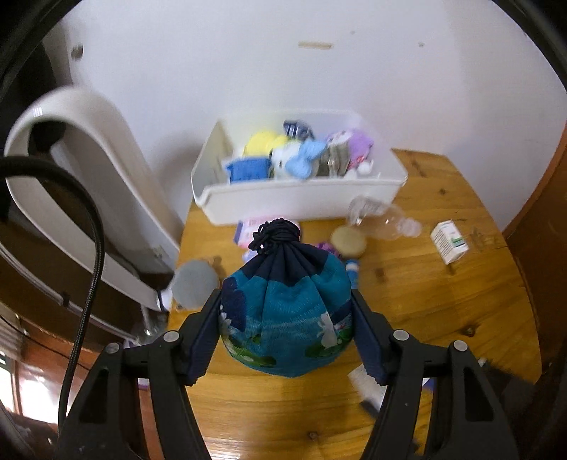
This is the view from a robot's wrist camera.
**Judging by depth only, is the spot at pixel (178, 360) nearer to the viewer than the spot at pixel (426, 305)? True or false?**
true

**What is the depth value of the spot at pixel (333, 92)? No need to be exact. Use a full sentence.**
From where the picture was taken, the spot at pixel (333, 92) is about 37 cm away.

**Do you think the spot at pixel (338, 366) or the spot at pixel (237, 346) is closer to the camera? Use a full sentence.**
From the camera's viewpoint, the closer of the spot at pixel (338, 366) and the spot at pixel (237, 346) is the spot at pixel (237, 346).

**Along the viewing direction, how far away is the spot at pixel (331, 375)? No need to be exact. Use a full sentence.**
Relative to the camera, the spot at pixel (331, 375) sits at a depth of 21 cm.

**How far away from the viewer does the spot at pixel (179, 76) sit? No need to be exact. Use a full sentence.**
Looking through the camera, the spot at pixel (179, 76) is about 30 cm away.

